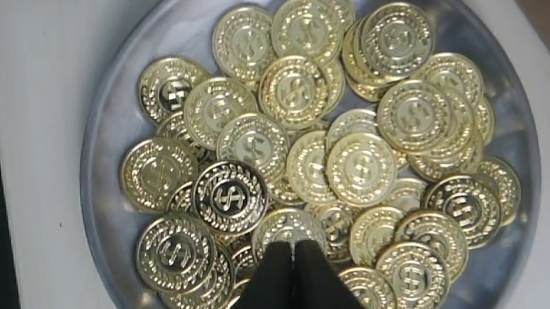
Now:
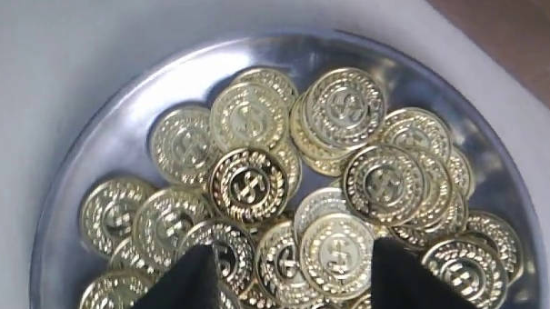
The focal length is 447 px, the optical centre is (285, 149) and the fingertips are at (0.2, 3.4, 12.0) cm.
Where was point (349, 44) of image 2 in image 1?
out of view
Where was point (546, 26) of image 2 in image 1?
out of view
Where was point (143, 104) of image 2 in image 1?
out of view
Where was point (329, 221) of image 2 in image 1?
[360, 138]
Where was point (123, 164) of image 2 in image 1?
[185, 46]
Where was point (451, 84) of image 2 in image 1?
[497, 40]
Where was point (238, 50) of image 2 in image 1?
out of view
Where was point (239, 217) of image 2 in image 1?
[281, 117]
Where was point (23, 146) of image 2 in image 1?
[93, 9]
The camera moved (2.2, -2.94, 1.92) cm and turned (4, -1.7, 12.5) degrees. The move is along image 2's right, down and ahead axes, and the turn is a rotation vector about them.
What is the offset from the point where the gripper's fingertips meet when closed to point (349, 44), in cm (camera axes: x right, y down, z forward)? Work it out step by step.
In image 1: out of view, so can't triangulate
Estimated depth ≈ 19.6 cm
Right of the camera = (x - centre x) · depth / focal length = (349 - 285) · 19.6 / 447 = 2.8 cm
Down from the camera = (y - centre y) · depth / focal length = (44 - 149) · 19.6 / 447 = -4.6 cm
From the fingertips = (right, down, depth) - fingertips = (2.8, -4.6, 19.6) - (0.2, 3.4, 12.0) = (2.6, -8.0, 7.6) cm
Between the fingers? no
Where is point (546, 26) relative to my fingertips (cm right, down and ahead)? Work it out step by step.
In image 1: out of view, so can't triangulate
Estimated depth ≈ 16.3 cm
Right of the camera = (x - centre x) · depth / focal length = (546 - 285) · 16.3 / 447 = 9.5 cm
Down from the camera = (y - centre y) · depth / focal length = (26 - 149) · 16.3 / 447 = -4.5 cm
From the fingertips = (right, down, depth) - fingertips = (9.5, -4.5, 16.3) - (0.2, 3.4, 12.0) = (9.3, -7.9, 4.3) cm
Between the fingers? no
